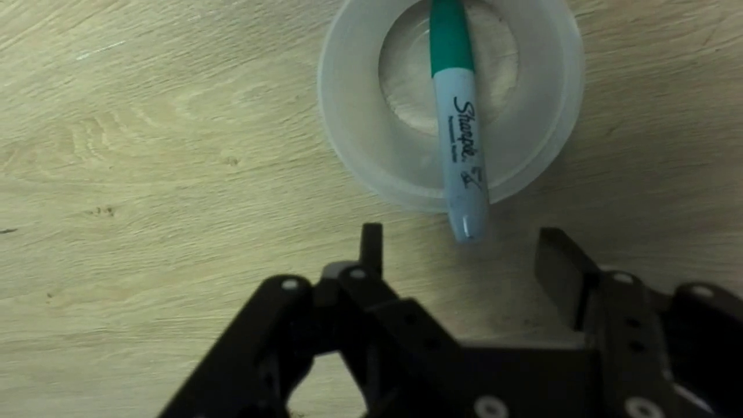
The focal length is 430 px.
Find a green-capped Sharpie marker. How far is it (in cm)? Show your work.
Location: (453, 64)
Edges: (438, 122), (479, 117)
Apparent size = sqrt((479 - 438)^2 + (122 - 117)^2) = 41 px
True size ≈ 2.1 cm
Distance = focal length * true size / apparent size = 430 * 2.1 / 41 = 22.0 cm
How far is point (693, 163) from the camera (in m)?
0.261
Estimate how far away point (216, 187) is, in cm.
32.5
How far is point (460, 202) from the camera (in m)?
0.211
